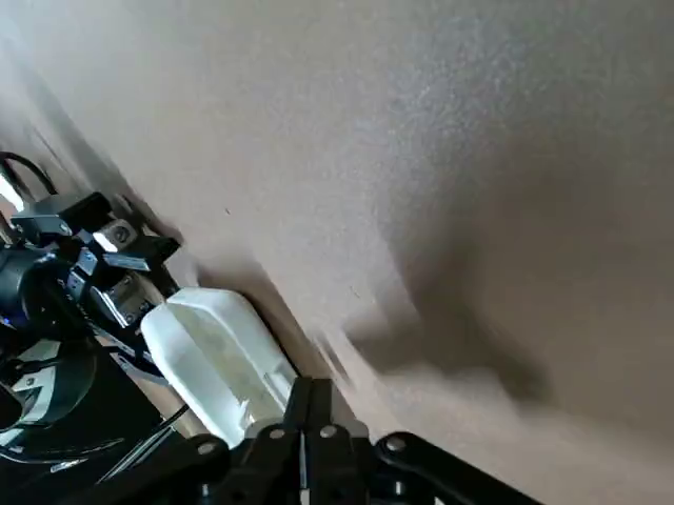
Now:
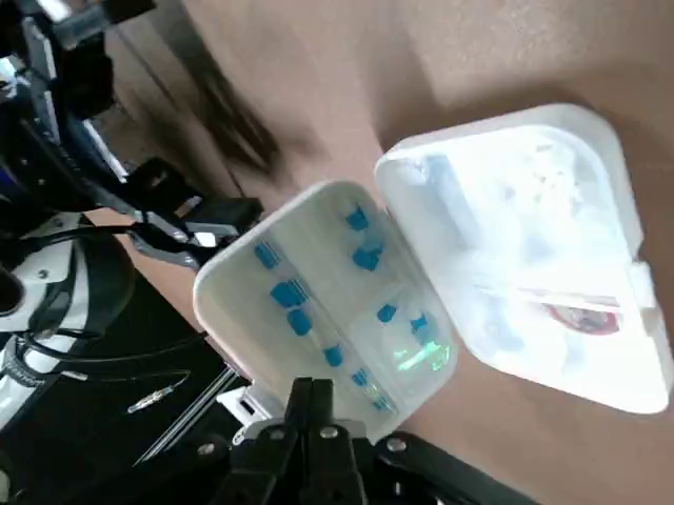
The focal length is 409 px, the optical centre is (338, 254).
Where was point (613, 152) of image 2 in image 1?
[245, 328]
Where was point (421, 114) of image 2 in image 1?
[198, 279]
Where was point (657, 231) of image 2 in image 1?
[298, 363]
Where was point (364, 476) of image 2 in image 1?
on the gripper
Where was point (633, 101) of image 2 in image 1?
[260, 302]
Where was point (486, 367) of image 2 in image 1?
hidden
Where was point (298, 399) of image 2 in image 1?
on the gripper
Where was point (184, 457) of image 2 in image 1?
on the gripper
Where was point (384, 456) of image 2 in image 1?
on the gripper
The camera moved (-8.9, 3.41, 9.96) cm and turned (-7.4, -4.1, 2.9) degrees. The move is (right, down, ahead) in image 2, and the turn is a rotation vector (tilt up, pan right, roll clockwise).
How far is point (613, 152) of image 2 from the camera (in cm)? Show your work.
Same point in image 1: (245, 328)
Lens distortion: small
With the camera's turn undone = (245, 328) rotated by (7.4, 4.1, -2.9) degrees = (279, 278)
Disparity in x = 279 − 613 = -334 px
Pixels from centre = 279 − 338 = -59 px
Depth = (focal length × move right − pixels from centre × move ahead) / disparity = (409 × (-8.9) − (-59) × 9.96) / (-334) = (-3640.1 − (-587.64)) / (-334) = -3052.46 / (-334) = 9.1 cm
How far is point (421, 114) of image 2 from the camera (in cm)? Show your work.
Same point in image 1: (198, 279)
Lens distortion: small
With the camera's turn undone = (198, 279) rotated by (7.4, 4.1, -2.9) degrees = (230, 232)
Disparity in x = 230 − 421 = -191 px
Pixels from centre = 230 − 338 = -108 px
Depth = (focal length × move right − pixels from centre × move ahead) / disparity = (409 × (-8.9) − (-108) × 9.96) / (-191) = (-3640.1 − (-1075.68)) / (-191) = -2564.42 / (-191) = 13.4 cm
